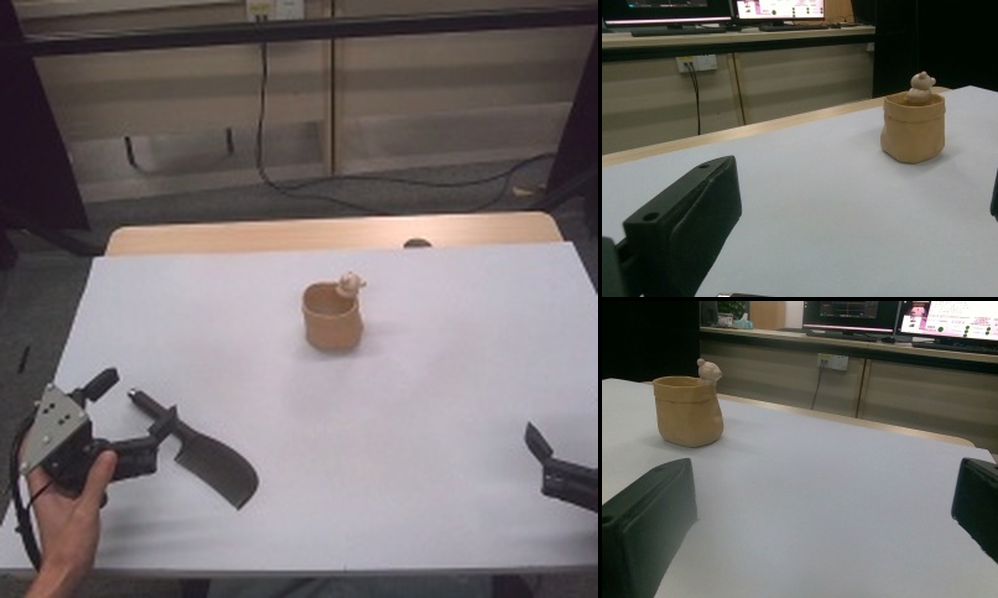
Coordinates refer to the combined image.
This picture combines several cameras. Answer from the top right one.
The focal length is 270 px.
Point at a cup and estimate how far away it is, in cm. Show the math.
Position in the image: (913, 126)
Edge pixels: (884, 126), (944, 128)
Apparent span = √((944 − 884)² + (128 − 126)²) = 60 px
Real span ≈ 7.5 cm
Distance = focal length × real span / apparent span = 270 × 7.5 / 60 = 33.8 cm
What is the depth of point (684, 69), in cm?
122.4
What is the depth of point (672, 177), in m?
0.318
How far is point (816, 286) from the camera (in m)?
0.196
